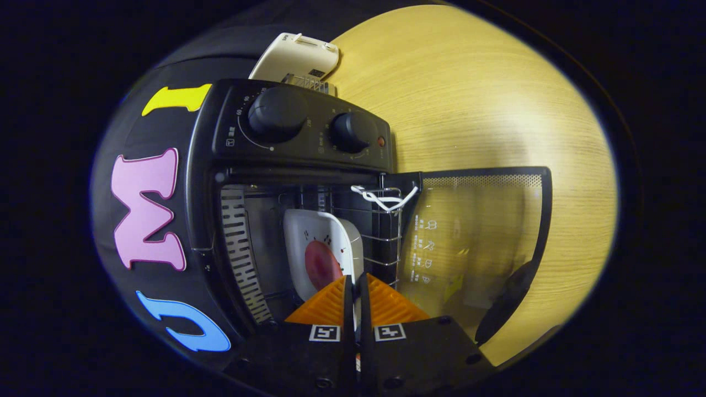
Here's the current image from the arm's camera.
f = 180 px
- Tell me the distance between the camera and the light wooden tabletop seen at (485, 99).
- 111 millimeters.
- How much farther than the toaster oven seen at (300, 182) is the white plate seen at (322, 234) from the camera?
- 73 millimeters.
- Which has the larger depth value, the spot at pixel (348, 186) or the spot at pixel (410, 153)?
- The spot at pixel (410, 153).
- When you look at this picture and think about how far things are from the camera, which would you say is nearer, the spot at pixel (331, 334) or the spot at pixel (404, 192)?
- The spot at pixel (331, 334).
- How far is the spot at pixel (396, 234) from me, looking through this camera?
- 162 millimeters.
- how far between the light wooden tabletop seen at (485, 99) and the white plate seen at (322, 234)
- 235 millimeters.
